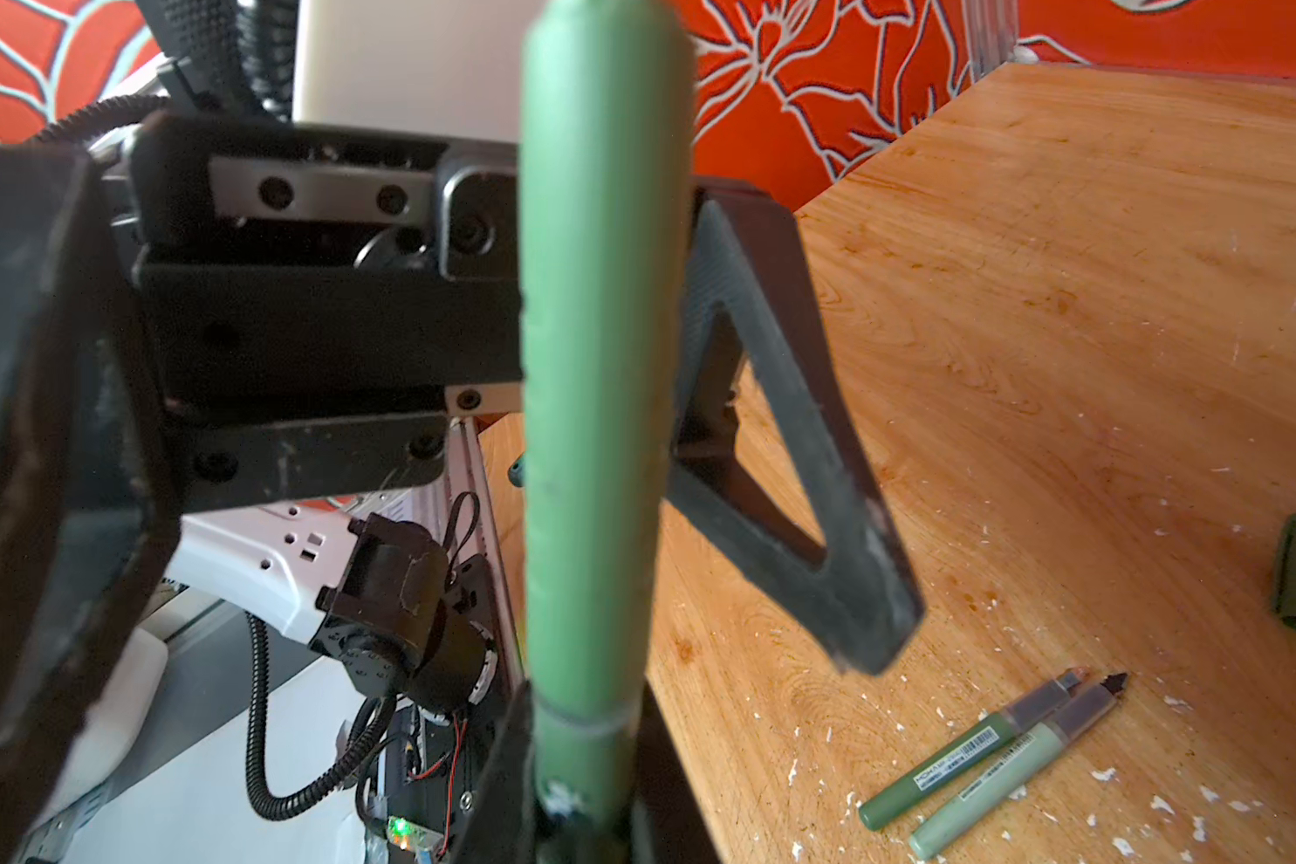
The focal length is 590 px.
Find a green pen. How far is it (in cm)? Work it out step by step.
Position in the image: (1012, 721)
Edge pixels: (861, 821), (1084, 670)
Apparent size = √((1084 − 861)² + (821 − 670)²) = 269 px
True size ≈ 12.4 cm
Depth = focal length × true size ÷ apparent size = 590 × 12.4 ÷ 269 = 27.2 cm
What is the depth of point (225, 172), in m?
0.096
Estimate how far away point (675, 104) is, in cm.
4.3
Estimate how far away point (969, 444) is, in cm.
38.5
